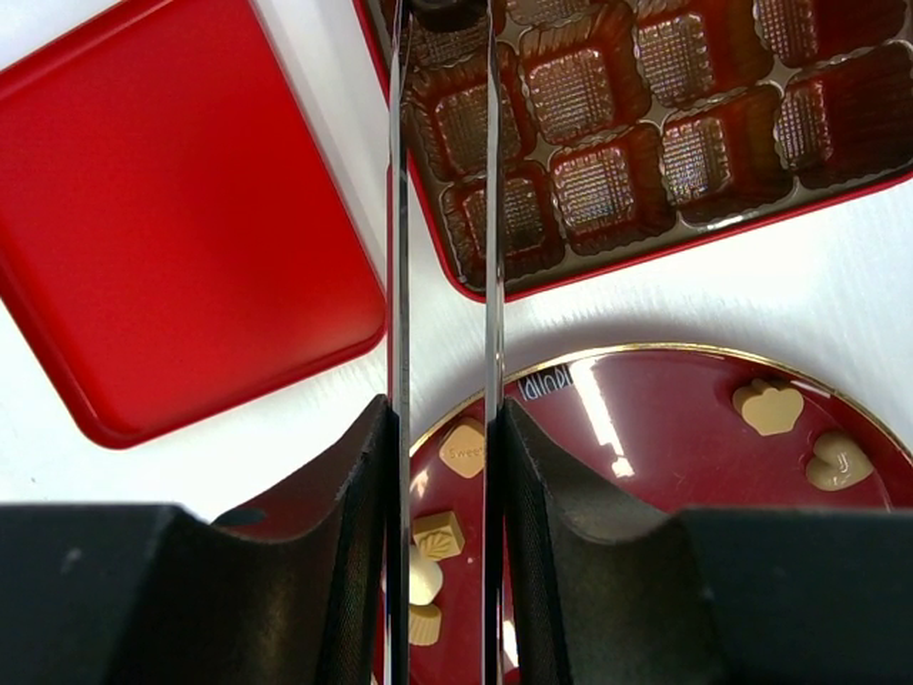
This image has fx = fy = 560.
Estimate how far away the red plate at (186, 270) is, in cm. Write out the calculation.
Actual size ≈ 19.2 cm
Opposite edges: (73, 31), (240, 402)
Size in the image = √((240 − 73)² + (402 − 31)²) = 407 px
Depth = focal length × actual size ÷ size in the image = 560 × 19.2 ÷ 407 = 26.4 cm
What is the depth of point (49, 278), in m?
0.293
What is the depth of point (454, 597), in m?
0.319
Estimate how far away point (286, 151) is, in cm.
26.4
